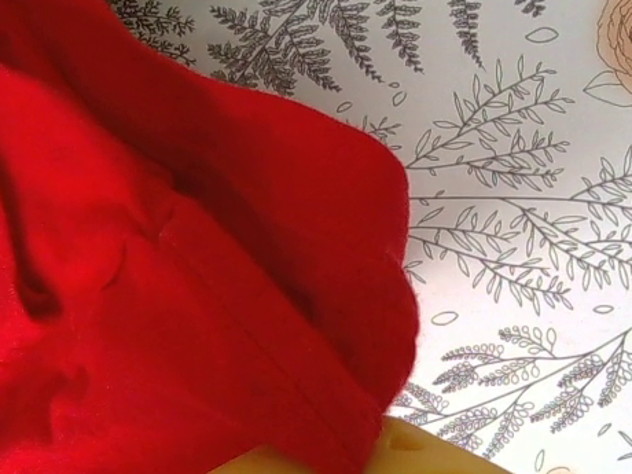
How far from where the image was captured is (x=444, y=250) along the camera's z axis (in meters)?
0.161

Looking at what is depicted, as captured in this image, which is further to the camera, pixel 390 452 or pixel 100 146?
pixel 100 146

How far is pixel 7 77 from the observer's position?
155mm

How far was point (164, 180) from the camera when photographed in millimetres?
145

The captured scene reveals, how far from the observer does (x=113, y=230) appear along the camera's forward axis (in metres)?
0.146

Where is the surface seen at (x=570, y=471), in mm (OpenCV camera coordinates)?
(77, 71, 157)

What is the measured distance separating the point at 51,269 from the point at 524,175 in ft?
0.460

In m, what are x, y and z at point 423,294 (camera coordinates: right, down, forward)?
(0.033, 0.018, 0.162)

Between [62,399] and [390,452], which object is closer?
[390,452]

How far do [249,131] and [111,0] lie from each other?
0.074 m

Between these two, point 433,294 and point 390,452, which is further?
point 433,294

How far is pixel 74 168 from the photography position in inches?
5.90

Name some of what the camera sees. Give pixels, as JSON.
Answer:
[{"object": "red cloth", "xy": [105, 297]}]

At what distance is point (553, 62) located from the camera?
0.157m

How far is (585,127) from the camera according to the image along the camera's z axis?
15.6 cm

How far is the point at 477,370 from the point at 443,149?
0.068 metres

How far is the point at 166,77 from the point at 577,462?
16.5cm

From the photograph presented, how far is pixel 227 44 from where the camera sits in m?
0.169
